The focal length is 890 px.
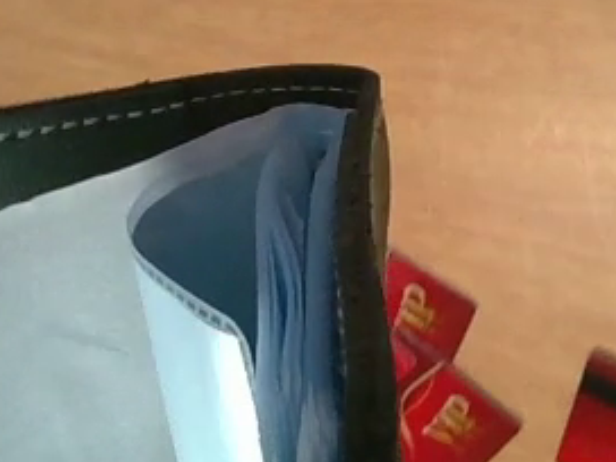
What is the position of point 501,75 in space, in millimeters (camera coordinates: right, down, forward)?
(51, -41, 236)

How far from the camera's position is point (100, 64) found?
0.336 m

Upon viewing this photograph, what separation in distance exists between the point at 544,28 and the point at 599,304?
8.3cm

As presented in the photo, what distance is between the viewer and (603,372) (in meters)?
0.267

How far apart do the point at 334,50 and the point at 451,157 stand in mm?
47

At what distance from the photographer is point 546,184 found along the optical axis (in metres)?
0.245

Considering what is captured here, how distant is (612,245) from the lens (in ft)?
0.795

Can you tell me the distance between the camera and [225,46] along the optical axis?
0.292m

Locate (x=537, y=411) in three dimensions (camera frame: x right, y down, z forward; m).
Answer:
(0.076, 0.059, 0.293)

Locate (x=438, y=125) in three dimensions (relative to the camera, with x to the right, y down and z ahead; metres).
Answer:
(0.038, -0.030, 0.257)

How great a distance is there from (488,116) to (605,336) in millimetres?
75

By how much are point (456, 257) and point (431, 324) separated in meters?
0.033

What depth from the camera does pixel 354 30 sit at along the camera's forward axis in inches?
10.13

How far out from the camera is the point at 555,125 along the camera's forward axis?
0.768 feet

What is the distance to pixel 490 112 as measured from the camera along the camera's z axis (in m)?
0.244

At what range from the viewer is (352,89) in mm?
115
